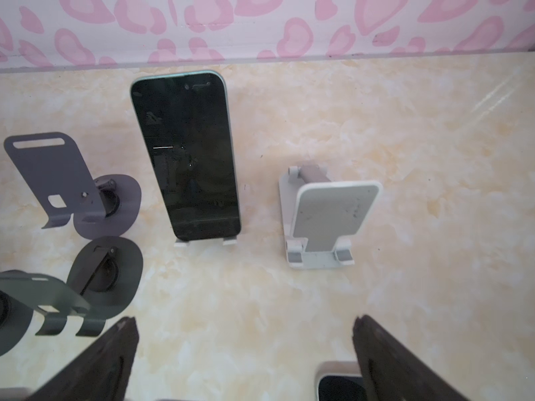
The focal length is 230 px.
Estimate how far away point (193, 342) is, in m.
0.22
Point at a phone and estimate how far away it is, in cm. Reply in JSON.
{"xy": [186, 156], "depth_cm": 18.9}
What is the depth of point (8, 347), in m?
0.23
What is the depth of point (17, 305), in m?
0.24
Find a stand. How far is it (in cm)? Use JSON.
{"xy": [182, 243], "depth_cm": 23.7}
